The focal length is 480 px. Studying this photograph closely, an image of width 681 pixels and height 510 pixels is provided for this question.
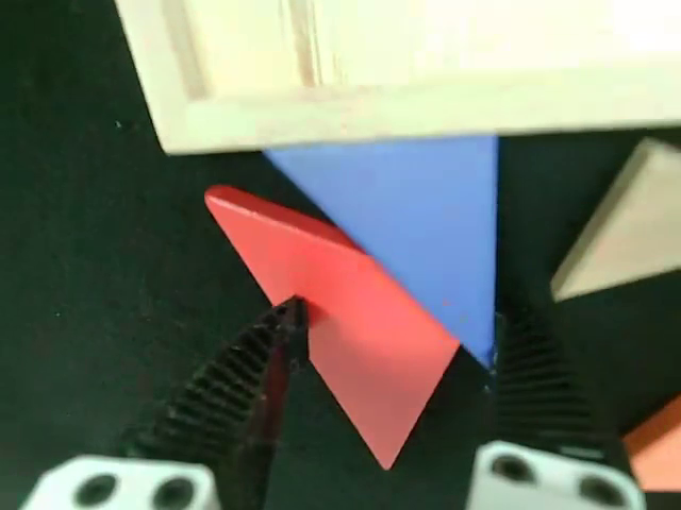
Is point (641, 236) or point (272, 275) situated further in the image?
point (272, 275)

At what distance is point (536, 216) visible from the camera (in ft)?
0.332

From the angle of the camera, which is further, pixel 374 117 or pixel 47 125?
pixel 47 125

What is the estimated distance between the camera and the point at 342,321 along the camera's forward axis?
12.4cm

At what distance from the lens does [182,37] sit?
9.6 cm

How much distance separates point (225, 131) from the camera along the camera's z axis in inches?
4.04

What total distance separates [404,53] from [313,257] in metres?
0.050

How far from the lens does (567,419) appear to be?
86 mm

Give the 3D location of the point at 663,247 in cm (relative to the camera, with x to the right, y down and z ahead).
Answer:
(6.3, 0.0, 9.3)

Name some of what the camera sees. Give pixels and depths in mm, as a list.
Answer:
- red triangle (351, 330): 124 mm
- big blue triangle (426, 213): 104 mm

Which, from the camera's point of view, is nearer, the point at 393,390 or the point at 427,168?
the point at 427,168

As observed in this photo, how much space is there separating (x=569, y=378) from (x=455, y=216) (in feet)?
0.127

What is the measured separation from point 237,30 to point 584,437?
0.097 meters

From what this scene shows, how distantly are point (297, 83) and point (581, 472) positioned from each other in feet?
0.276

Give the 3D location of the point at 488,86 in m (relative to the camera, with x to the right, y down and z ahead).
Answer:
(0.028, -0.029, 0.088)

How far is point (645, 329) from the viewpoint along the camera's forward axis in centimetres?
10.6

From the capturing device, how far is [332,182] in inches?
4.22

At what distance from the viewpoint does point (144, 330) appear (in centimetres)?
14.9
